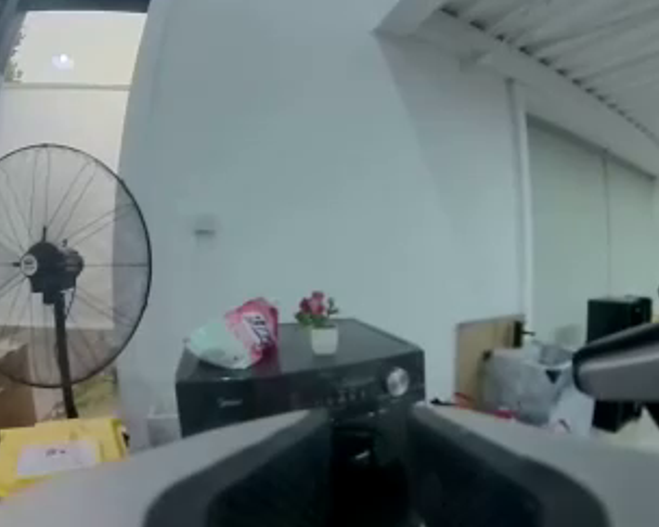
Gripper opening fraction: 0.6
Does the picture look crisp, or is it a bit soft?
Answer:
It is rather soft and blurry, with little fine detail.
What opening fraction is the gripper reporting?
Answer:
0.6
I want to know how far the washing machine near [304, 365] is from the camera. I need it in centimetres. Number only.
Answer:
72
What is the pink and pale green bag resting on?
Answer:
The top of a dark washing machine.
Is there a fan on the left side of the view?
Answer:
Yes, a large black fan stands on the left.
